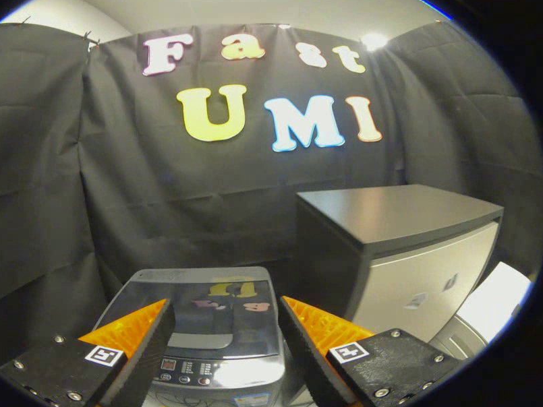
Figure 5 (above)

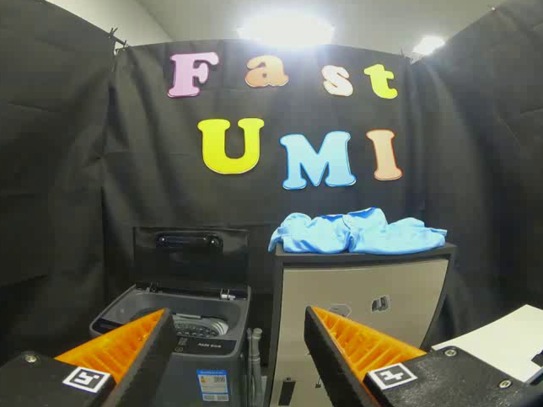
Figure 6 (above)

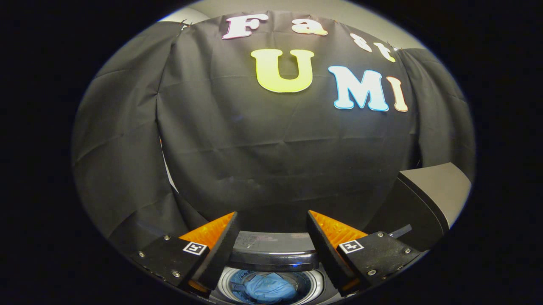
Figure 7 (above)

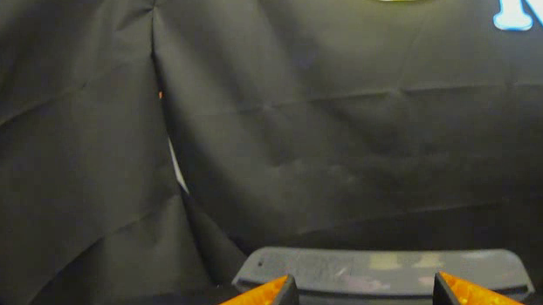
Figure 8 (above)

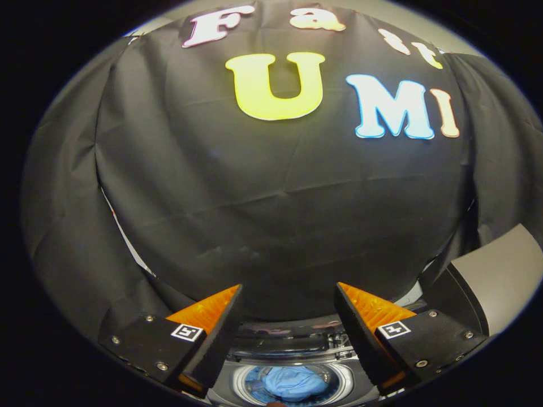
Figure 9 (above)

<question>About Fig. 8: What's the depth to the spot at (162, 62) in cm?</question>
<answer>51</answer>
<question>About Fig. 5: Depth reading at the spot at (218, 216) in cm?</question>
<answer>81</answer>
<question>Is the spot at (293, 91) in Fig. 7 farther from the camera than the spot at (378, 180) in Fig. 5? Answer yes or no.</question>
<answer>No.</answer>
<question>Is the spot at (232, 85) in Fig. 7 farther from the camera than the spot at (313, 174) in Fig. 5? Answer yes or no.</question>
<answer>No.</answer>
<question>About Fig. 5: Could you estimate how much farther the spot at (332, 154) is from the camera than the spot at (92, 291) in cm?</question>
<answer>33</answer>
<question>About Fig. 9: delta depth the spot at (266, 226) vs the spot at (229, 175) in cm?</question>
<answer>9</answer>
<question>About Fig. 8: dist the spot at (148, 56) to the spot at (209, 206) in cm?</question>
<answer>38</answer>
